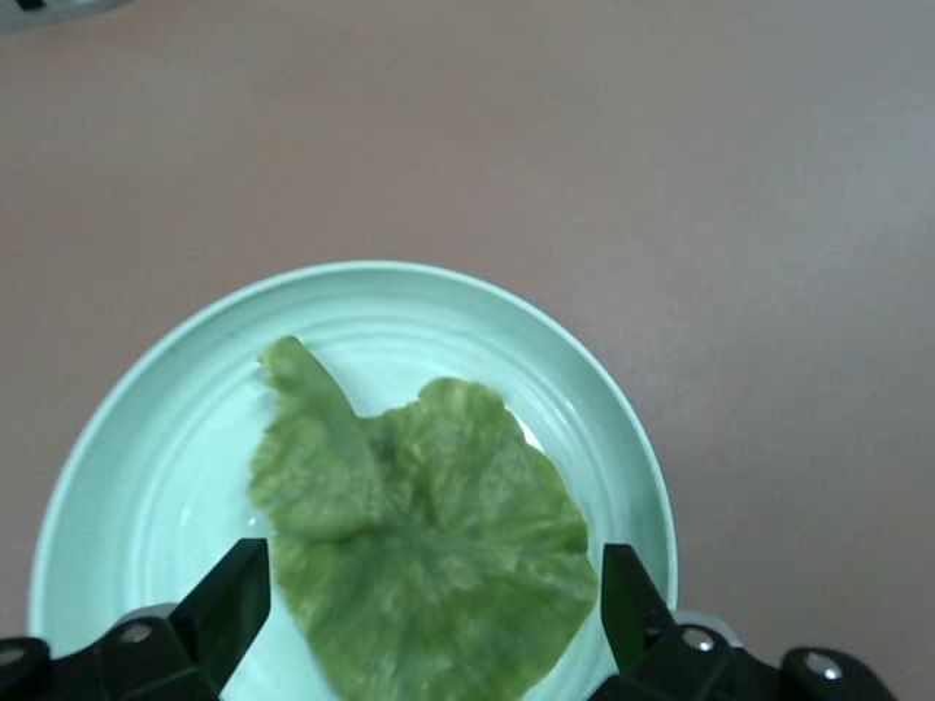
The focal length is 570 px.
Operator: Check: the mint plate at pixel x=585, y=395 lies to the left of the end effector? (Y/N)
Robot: N
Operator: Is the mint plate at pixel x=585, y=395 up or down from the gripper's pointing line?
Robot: up
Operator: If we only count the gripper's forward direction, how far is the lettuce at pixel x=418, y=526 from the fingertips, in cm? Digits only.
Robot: 4
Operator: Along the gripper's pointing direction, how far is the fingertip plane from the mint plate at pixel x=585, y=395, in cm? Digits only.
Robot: 8
